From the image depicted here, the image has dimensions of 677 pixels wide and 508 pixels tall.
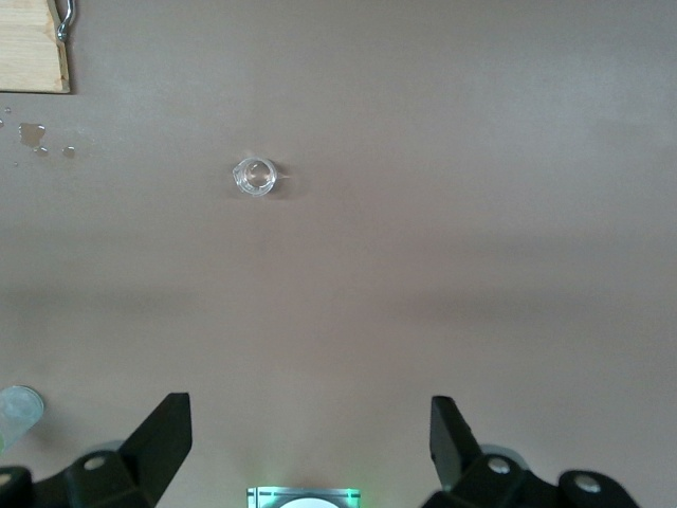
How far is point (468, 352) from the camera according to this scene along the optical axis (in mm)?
648

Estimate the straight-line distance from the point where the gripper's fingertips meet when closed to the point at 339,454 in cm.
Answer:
59.9

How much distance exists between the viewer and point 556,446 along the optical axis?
69.8 centimetres

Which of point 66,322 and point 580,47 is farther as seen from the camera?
point 66,322

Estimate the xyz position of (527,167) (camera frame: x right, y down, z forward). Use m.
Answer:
(0.261, -0.124, 0.572)

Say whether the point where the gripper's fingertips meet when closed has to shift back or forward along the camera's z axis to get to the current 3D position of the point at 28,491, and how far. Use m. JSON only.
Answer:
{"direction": "back", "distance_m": 0.063}

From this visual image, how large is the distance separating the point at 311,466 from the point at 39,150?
2.092 feet

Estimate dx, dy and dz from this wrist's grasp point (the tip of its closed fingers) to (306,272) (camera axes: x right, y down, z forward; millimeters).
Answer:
(-41, -35, 444)

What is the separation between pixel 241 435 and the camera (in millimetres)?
680

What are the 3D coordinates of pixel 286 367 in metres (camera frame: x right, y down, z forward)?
(-0.087, 0.177, 0.649)

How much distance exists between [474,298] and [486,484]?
1.812 feet

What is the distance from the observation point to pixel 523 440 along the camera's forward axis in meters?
0.69

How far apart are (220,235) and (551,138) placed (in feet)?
1.59

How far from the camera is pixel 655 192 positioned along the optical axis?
23.01 inches

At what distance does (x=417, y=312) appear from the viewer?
2.059 feet

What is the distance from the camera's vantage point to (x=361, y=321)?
629 mm

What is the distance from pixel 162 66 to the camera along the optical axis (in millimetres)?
529

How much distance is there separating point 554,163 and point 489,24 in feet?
0.68

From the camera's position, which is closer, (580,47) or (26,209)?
(580,47)

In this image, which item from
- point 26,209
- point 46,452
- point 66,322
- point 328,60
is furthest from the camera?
point 46,452

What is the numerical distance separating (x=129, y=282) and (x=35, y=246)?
0.14m

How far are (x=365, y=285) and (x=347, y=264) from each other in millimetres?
43

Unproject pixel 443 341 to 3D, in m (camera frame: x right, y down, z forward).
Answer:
(0.160, 0.134, 0.641)

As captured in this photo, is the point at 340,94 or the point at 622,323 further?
the point at 622,323

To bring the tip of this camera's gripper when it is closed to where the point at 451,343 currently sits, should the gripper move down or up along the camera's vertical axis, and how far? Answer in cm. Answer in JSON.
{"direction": "down", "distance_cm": 7.8}

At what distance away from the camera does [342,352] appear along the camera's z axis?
0.64 m

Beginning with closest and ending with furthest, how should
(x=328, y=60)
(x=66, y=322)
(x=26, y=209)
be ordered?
(x=328, y=60) < (x=26, y=209) < (x=66, y=322)
